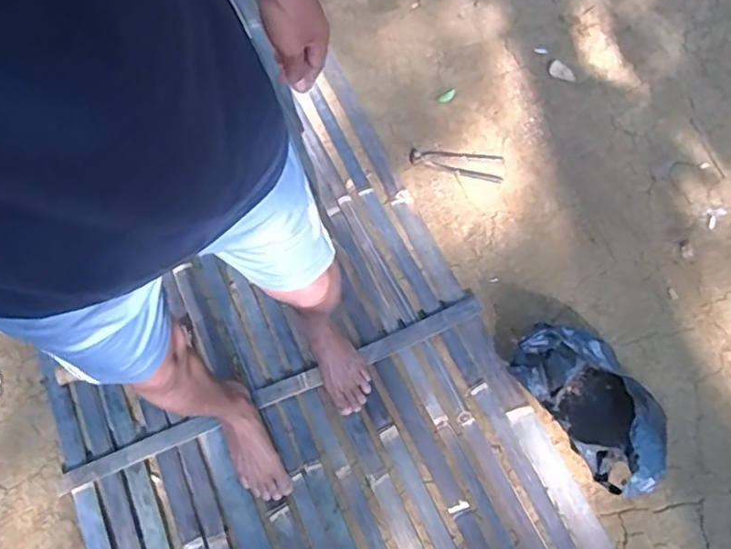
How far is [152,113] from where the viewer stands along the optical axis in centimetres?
29.8

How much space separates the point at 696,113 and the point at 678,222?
1.042 ft

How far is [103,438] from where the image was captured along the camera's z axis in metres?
1.16

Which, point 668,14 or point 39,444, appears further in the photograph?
point 668,14

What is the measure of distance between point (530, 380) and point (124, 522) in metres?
0.81

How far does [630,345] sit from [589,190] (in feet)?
1.20

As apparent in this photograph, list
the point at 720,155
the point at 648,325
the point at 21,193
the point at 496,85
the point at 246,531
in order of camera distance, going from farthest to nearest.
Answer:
the point at 496,85 > the point at 720,155 > the point at 648,325 > the point at 246,531 > the point at 21,193

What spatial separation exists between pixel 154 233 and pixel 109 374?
1.061 feet

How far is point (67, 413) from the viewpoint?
1.18 metres

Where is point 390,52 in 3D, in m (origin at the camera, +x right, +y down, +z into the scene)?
(0.065, -0.578, 1.610)

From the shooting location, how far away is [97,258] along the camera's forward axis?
429mm

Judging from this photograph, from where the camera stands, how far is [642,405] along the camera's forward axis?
43.48 inches

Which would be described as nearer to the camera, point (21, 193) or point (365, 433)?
point (21, 193)

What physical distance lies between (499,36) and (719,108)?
564 millimetres

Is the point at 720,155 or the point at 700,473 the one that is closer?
the point at 700,473

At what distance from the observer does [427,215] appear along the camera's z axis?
1400mm

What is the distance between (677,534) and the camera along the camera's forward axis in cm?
108.9

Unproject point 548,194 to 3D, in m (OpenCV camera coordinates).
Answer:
(0.420, -0.184, 1.411)

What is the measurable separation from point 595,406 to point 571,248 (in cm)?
36.0

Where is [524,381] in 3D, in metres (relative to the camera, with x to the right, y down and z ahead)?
(0.311, 0.209, 1.186)

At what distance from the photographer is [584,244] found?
1351 mm

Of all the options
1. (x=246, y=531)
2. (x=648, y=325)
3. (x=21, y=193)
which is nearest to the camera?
(x=21, y=193)

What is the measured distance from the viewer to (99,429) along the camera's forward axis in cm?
116.5
